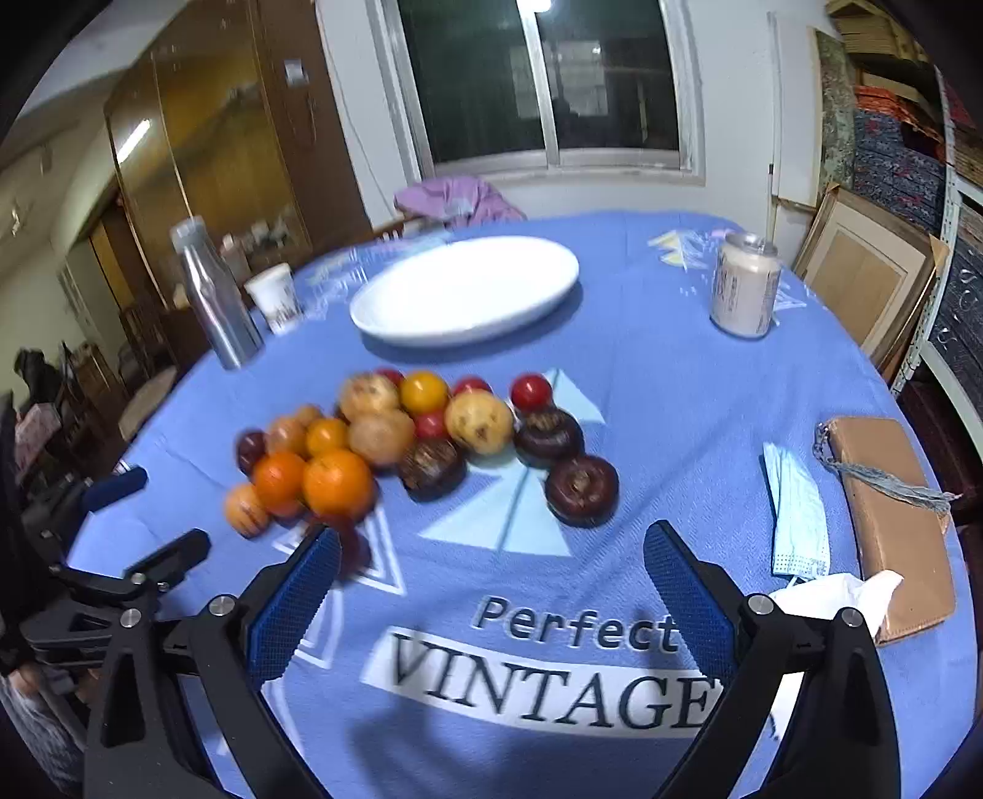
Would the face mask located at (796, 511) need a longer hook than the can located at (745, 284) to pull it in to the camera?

No.

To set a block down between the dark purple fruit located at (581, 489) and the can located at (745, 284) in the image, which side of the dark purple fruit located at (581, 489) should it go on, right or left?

Right.

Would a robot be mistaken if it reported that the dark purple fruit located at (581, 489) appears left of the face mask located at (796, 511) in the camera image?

No.

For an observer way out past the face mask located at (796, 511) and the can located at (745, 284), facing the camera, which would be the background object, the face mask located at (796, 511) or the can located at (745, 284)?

The face mask.

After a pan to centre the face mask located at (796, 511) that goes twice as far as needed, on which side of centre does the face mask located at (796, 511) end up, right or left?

Left.

